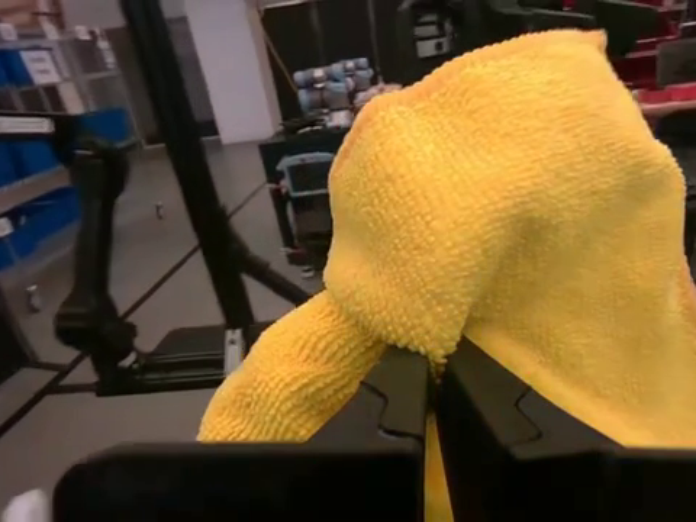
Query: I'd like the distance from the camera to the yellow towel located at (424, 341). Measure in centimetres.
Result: about 9.0 cm
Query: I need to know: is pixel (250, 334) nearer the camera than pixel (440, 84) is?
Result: no
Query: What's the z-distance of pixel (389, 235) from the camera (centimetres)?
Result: about 9.6 cm
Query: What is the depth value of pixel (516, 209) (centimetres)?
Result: about 9.4 cm
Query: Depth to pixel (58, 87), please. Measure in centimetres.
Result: about 372.8 cm
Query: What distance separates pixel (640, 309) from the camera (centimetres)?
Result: about 10.8 cm
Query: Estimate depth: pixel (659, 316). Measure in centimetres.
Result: about 10.9 cm
